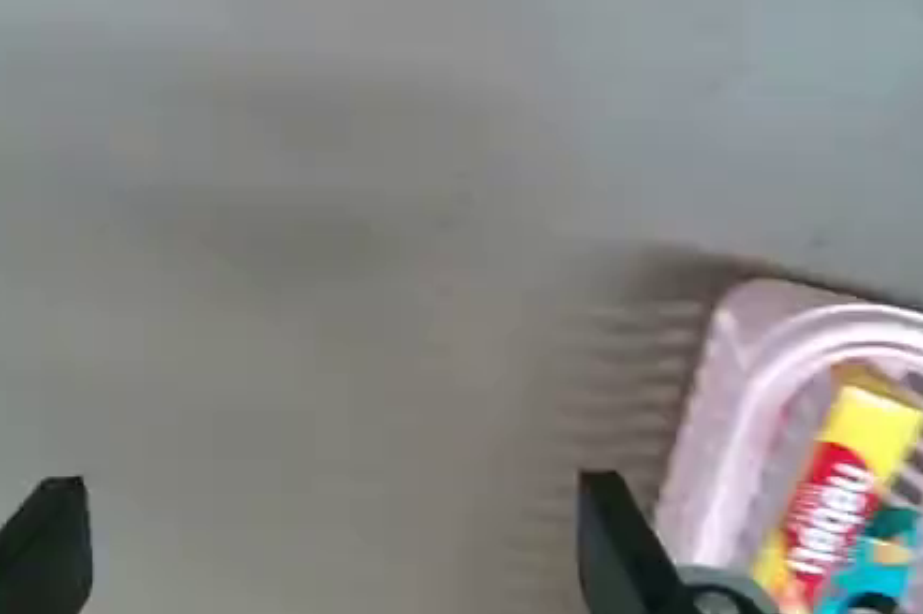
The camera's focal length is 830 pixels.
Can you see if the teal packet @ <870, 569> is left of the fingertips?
no
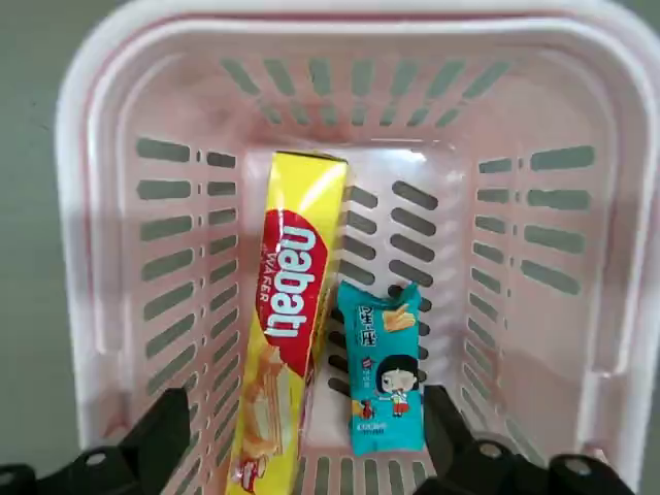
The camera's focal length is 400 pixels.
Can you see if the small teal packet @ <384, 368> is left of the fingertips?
no
